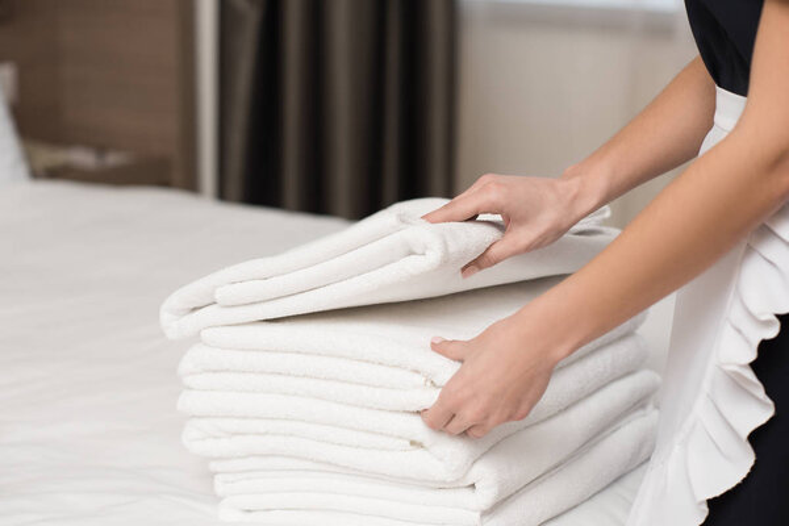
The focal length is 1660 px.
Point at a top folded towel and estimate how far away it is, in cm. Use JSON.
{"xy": [374, 270], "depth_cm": 157.8}
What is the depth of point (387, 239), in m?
1.561
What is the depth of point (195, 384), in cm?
168.7
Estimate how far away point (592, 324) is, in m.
1.489
